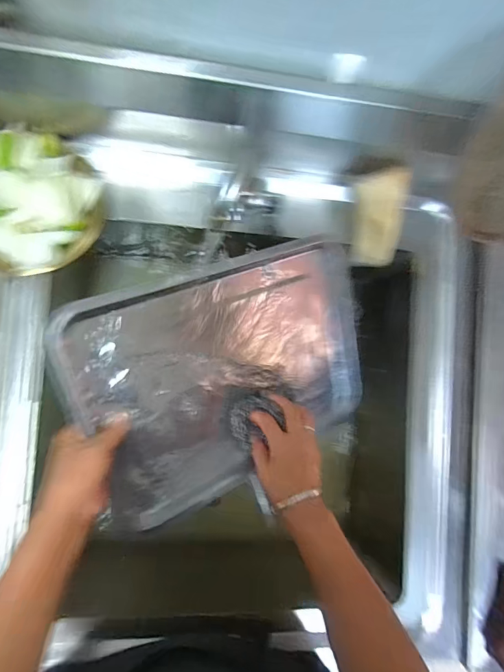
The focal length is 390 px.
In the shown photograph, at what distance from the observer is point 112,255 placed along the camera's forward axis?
27.43 inches

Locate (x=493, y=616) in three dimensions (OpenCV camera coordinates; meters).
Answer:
(0.326, 0.378, 0.530)

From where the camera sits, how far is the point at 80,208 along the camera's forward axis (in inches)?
18.58

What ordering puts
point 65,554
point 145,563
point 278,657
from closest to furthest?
point 65,554, point 278,657, point 145,563

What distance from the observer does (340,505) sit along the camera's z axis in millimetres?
748

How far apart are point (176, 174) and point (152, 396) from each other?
462mm

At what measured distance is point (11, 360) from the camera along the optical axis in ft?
1.588

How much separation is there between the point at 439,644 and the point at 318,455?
32.8cm

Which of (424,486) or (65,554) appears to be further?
(424,486)

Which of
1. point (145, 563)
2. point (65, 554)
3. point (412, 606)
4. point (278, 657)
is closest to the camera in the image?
point (65, 554)

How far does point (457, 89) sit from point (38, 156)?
462mm

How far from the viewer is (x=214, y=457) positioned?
1.693ft

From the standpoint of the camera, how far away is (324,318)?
1.873ft

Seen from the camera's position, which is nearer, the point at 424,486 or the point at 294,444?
the point at 294,444

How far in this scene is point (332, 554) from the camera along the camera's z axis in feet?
1.372

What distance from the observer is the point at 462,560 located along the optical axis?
54.3 cm

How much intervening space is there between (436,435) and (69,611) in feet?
2.171

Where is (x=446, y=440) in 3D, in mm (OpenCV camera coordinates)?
(275, 147, 554)

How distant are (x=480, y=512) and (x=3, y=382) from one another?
64.9cm

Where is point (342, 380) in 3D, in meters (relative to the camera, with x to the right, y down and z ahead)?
(0.141, 0.069, 0.612)

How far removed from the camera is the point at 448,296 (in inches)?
22.23

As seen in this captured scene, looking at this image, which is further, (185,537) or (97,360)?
(185,537)
